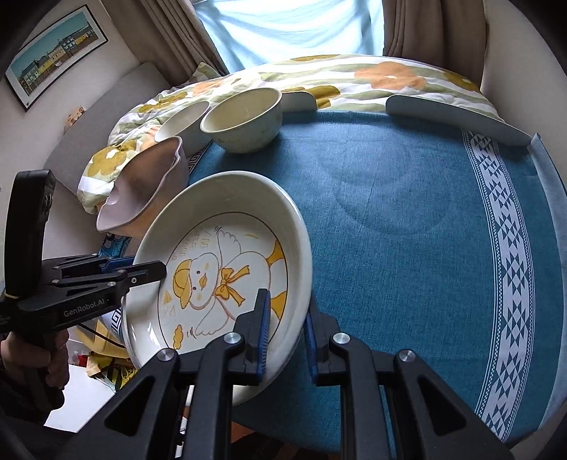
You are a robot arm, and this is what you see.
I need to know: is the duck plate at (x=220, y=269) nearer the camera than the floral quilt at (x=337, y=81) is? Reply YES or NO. YES
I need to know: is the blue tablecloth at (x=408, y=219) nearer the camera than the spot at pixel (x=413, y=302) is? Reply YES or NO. NO
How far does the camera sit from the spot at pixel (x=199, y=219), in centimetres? 18.9 centimetres
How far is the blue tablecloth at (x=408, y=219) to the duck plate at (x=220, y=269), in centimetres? 16.5 centimetres
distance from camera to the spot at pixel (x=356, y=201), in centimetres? 19.7 centimetres
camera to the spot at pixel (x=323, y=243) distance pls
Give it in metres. 0.189 metres
